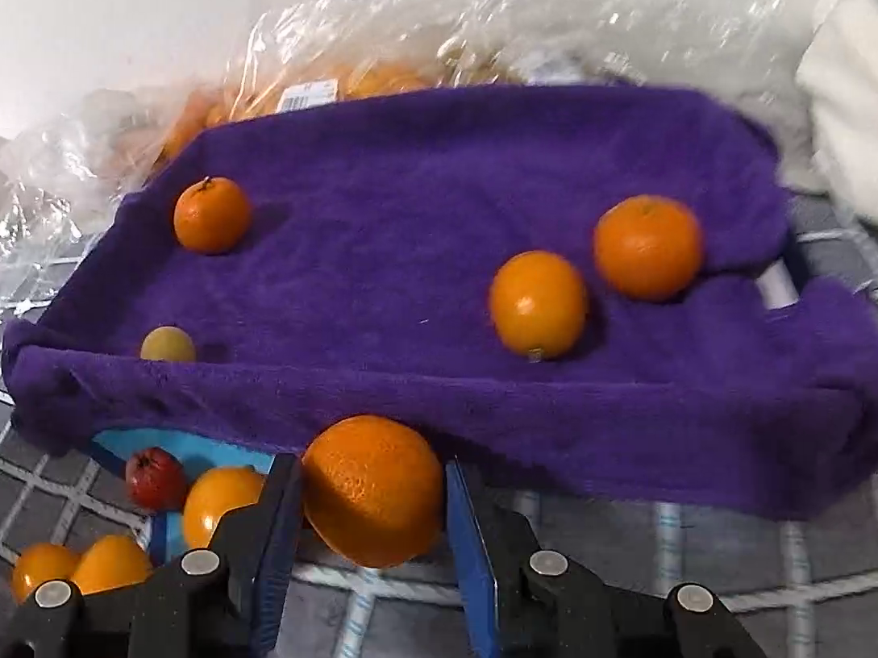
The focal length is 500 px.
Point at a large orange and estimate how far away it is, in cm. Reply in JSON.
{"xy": [375, 483], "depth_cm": 11.3}
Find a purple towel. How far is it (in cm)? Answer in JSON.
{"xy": [348, 305], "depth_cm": 20.5}
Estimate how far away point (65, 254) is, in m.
0.320
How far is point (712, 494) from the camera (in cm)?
11.4
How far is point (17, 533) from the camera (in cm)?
16.8
